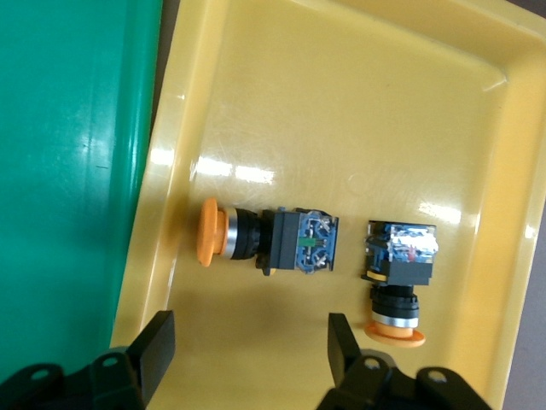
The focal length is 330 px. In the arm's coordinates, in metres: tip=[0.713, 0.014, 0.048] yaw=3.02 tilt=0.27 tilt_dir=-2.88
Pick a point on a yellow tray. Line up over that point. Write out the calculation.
Yellow tray: pixel (358, 102)
Spot straight below the gripper: (238, 299)
Offset right in the image ~ 0.083 m
Offset up in the image ~ 0.128 m
Image right, in the arm's axes = (cos(yaw), sin(yaw)) = (cos(3.02), sin(3.02)) = (-0.993, 0.121)
Image up, in the arm's axes = (-sin(yaw), cos(yaw)) = (-0.121, -0.993)
Move = offset right * image right + offset up * image up = 0.083 * (-0.993, 0.121) + 0.128 * (-0.121, -0.993) = (-0.098, -0.117) m
Target = tip + move = (0.713, 0.014) + (-0.098, -0.117) = (0.615, -0.103) m
Length of the move = sqrt((-0.098)**2 + (-0.117)**2) = 0.153 m
Lined up before the move (within 0.02 m)? 0.153 >= 0.02, so no
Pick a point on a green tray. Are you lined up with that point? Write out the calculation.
Green tray: pixel (68, 170)
Spot straight below the gripper: (238, 299)
Offset right in the image ~ -0.095 m
Offset up in the image ~ 0.081 m
Image right, in the arm's axes = (cos(yaw), sin(yaw)) = (cos(3.02), sin(3.02)) = (-0.993, 0.121)
Image up, in the arm's axes = (-sin(yaw), cos(yaw)) = (-0.121, -0.993)
Move = offset right * image right + offset up * image up = -0.095 * (-0.993, 0.121) + 0.081 * (-0.121, -0.993) = (0.085, -0.092) m
Target = tip + move = (0.713, 0.014) + (0.085, -0.092) = (0.798, -0.078) m
Length of the move = sqrt(0.085**2 + (-0.092)**2) = 0.125 m
Lined up (within 0.02 m)? 0.125 >= 0.02, so no
